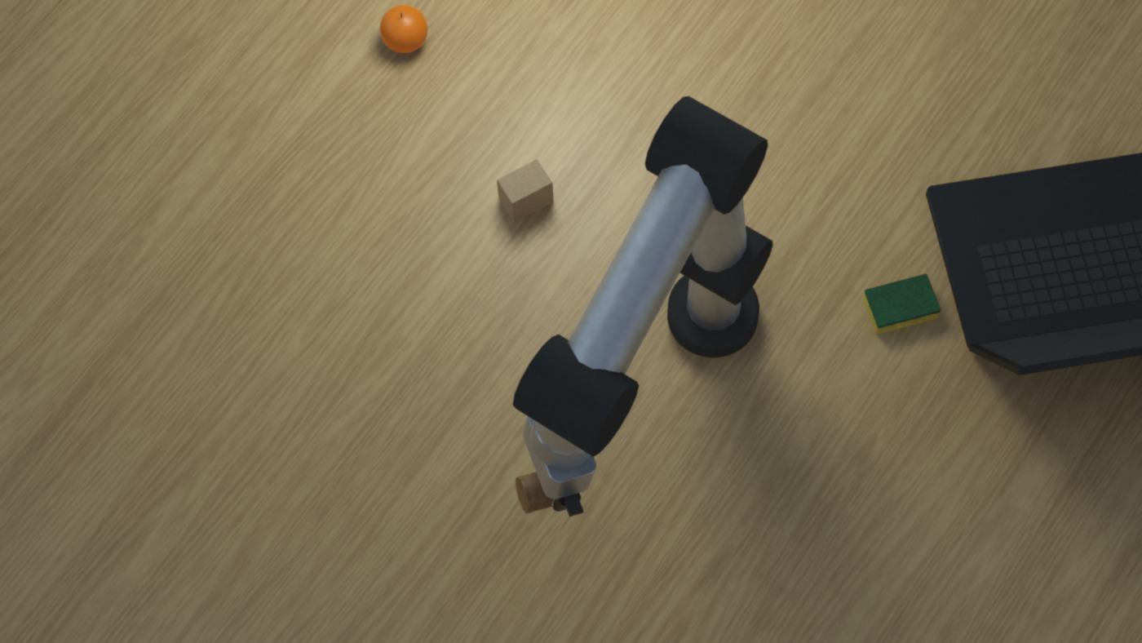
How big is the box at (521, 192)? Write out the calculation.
Physical size ≈ 7.1 cm
Endpoints: (502, 203), (549, 178)
Size in pixels = √((549 - 502)² + (203 - 178)²) = 53 px
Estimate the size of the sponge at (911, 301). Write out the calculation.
Physical size ≈ 9.1 cm
Endpoints: (868, 312), (935, 295)
Size in pixels = √((935 - 868)² + (312 - 295)²) = 69 px
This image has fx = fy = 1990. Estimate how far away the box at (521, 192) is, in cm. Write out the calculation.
Depth = focal length · physical size / size in pixels = 1990 · 7.1 / 53 = 266.6 cm
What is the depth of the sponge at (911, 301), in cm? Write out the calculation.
Depth = focal length · physical size / size in pixels = 1990 · 9.1 / 69 = 262.4 cm
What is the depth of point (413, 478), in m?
2.501
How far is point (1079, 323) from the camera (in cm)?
255.9
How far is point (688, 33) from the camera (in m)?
2.766
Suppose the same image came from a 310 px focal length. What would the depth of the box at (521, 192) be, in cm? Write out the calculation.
Depth = focal length · physical size / size in pixels = 310 · 7.1 / 53 = 41.5 cm
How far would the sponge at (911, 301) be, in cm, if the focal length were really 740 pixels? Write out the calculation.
Depth = focal length · physical size / size in pixels = 740 · 9.1 / 69 = 97.6 cm
